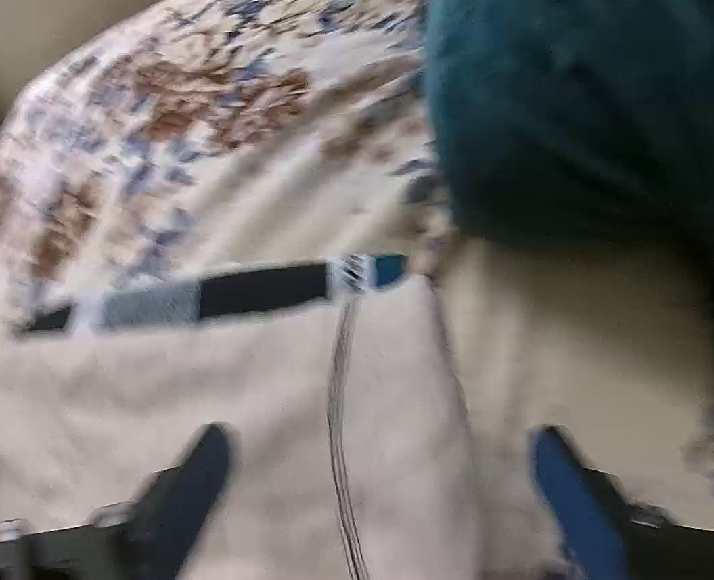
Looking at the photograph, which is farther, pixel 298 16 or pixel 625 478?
pixel 298 16

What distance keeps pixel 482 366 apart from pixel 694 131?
0.735 ft

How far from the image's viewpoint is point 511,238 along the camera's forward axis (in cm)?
30.2

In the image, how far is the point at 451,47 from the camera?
25.2 centimetres

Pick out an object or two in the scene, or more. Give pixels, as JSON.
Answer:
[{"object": "garment", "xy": [277, 430]}]

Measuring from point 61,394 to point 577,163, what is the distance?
31.6 centimetres

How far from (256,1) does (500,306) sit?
0.55m

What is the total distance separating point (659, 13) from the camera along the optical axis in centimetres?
13.7

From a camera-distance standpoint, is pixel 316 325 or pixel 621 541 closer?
pixel 621 541

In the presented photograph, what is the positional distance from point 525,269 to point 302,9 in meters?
0.43

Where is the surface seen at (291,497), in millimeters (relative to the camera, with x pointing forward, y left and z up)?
(133, 24, -72)

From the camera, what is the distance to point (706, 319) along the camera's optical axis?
0.881ft

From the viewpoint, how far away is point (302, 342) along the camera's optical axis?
6.30 inches

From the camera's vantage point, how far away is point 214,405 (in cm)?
15.8

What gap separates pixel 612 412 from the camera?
26.8 centimetres

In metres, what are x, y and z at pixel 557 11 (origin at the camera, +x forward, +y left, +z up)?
(0.179, -0.110, 0.161)

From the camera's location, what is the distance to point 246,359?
163 millimetres

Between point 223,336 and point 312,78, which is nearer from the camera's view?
point 223,336
